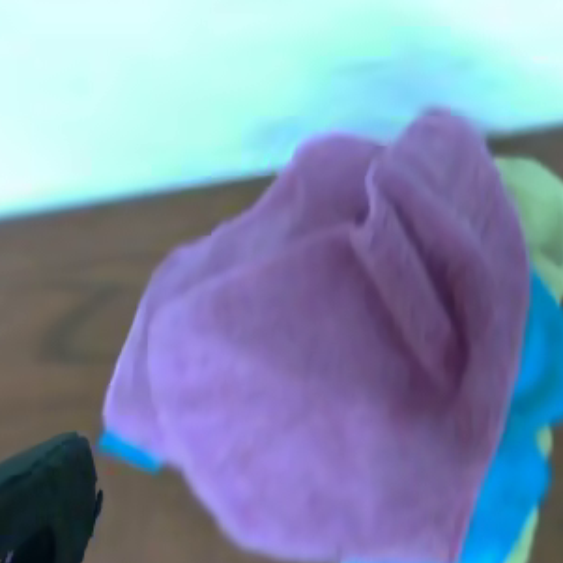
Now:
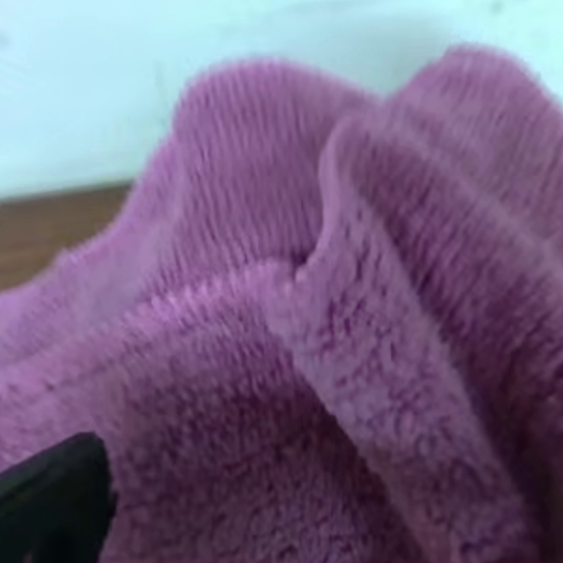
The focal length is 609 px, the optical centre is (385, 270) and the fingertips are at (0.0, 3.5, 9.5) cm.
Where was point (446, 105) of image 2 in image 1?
[423, 147]
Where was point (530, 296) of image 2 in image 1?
[453, 237]
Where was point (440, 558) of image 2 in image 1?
[414, 345]
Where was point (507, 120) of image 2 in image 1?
[454, 155]
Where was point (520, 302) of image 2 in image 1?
[449, 239]
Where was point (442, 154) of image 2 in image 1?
[418, 175]
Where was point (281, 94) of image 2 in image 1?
[345, 151]
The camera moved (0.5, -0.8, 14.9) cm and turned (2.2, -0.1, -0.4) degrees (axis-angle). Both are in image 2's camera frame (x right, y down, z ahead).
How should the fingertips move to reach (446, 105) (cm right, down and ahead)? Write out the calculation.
In image 1: (423, 147)
Lens distortion: small
With the camera's turn undone = (423, 147) rotated by (-2.2, 0.1, 0.4) degrees = (425, 171)
Parallax in y = 171 - 105 = 66 px
Pixels from centre = 171 - 270 = -99 px
Depth = (focal length · move down - pixels from centre · move ahead) / parallax = (609 · (-0.8) - (-99) · 14.9) / 66 = (-487.2 - (-1475.1)) / 66 = 987.9 / 66 = 15.0 cm
Right of the camera = (x - centre x) · depth / focal length = (446 - 385) · 15.0 / 609 = 1.5 cm
Down from the camera = (y - centre y) · depth / focal length = (105 - 270) · 15.0 / 609 = -4.1 cm
From the fingertips = (right, down, depth) - fingertips = (1.5, -4.1, 15.0) - (0.0, 3.5, 9.5) = (1.5, -7.6, 5.5) cm
Between the fingers? no
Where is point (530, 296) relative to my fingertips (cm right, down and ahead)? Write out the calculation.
In image 1: (453, 237)
Lens distortion: small
With the camera's turn undone = (453, 237) rotated by (-2.2, 0.1, 0.4) degrees = (454, 261)
Parallax in x = 454 - 530 = -76 px
Pixels from centre = 454 - 385 = 69 px
Depth = (focal length · move right - pixels from centre · move ahead) / parallax = (609 · 0.5 - 69 · 14.9) / (-76) = (304.5 - 1028.1) / (-76) = -723.6 / (-76) = 9.5 cm
Right of the camera = (x - centre x) · depth / focal length = (530 - 385) · 9.5 / 609 = 2.3 cm
Down from the camera = (y - centre y) · depth / focal length = (296 - 270) · 9.5 / 609 = 0.4 cm
From the fingertips = (right, down, depth) - fingertips = (2.3, 0.4, 9.5) - (0.0, 3.5, 9.5) = (2.3, -3.1, 0.0) cm
Between the fingers? no
